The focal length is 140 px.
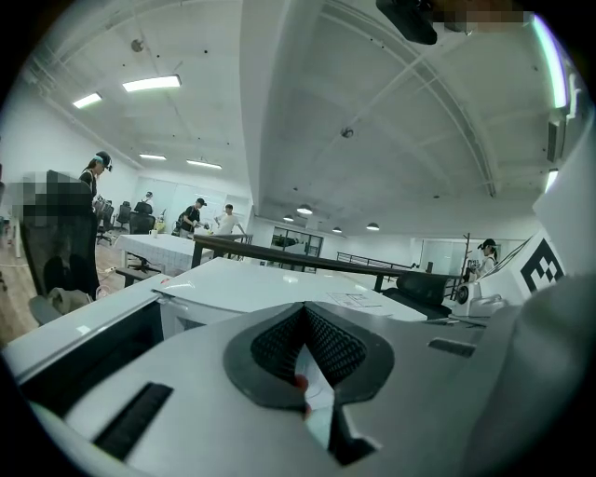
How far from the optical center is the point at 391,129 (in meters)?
2.025

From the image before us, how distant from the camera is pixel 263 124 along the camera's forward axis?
3.880 feet

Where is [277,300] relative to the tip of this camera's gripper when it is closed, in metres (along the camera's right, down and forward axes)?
(-0.041, 0.044, 0.086)

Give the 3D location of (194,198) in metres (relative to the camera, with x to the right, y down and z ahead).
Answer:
(-3.679, -1.277, 4.176)

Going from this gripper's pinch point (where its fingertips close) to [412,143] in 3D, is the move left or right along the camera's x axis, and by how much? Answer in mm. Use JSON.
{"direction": "right", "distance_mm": 2355}

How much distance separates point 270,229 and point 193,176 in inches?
160.81

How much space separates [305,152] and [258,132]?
96.53 inches

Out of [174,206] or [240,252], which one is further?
[174,206]

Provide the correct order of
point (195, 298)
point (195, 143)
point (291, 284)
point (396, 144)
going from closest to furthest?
point (195, 298) → point (291, 284) → point (396, 144) → point (195, 143)

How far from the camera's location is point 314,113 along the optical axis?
2.132 m

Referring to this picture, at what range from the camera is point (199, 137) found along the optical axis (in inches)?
125.48

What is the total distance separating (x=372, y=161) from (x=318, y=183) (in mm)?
2016

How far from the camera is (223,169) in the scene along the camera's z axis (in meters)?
4.612

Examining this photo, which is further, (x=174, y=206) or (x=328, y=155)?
(x=174, y=206)

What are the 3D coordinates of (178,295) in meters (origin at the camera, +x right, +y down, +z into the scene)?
(-0.137, 0.069, 0.123)

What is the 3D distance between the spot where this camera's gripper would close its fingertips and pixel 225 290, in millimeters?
140

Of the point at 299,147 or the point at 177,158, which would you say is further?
the point at 177,158

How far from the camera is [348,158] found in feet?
10.752

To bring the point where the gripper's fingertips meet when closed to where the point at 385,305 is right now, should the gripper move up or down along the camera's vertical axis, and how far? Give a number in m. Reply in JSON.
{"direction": "down", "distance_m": 0.087}

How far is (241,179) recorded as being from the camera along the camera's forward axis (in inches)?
191.26

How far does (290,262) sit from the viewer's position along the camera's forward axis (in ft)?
3.158

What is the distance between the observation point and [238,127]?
280.8 centimetres

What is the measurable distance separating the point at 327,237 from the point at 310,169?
3791mm

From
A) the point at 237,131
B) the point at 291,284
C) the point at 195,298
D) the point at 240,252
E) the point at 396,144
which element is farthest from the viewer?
the point at 237,131

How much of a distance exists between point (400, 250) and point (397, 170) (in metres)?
3.740

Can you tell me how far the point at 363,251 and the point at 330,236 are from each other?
5.900 ft

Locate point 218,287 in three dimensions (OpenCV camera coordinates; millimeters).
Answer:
(-120, 78, 185)
